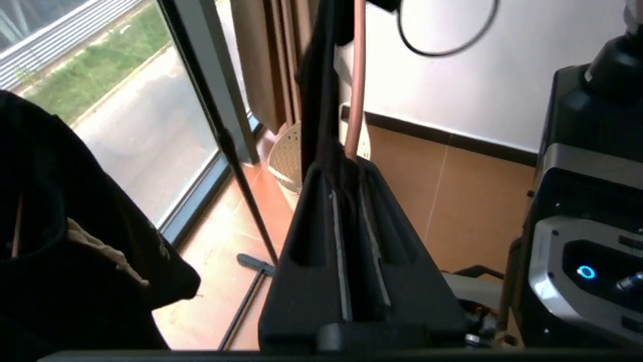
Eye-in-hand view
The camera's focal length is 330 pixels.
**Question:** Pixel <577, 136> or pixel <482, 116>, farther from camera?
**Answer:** pixel <482, 116>

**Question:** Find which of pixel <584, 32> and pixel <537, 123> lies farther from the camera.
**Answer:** pixel <537, 123>

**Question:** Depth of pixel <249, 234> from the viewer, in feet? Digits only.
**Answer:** 4.8

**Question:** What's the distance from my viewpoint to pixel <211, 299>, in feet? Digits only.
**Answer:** 4.2

